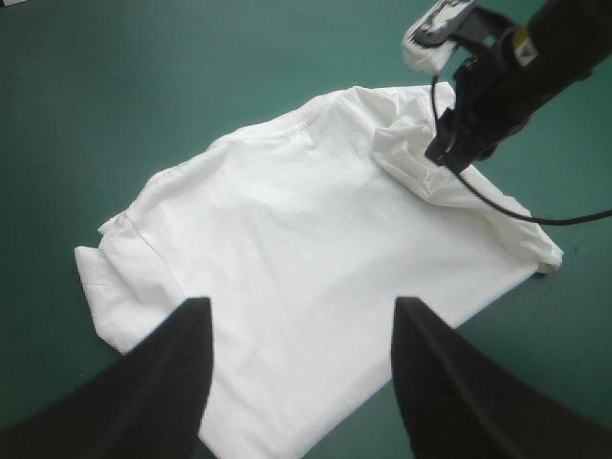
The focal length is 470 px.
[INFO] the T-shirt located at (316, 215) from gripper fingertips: 0.37 m
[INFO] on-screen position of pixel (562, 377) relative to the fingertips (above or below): below
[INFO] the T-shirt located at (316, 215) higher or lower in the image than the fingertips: higher
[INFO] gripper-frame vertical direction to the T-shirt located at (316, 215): down
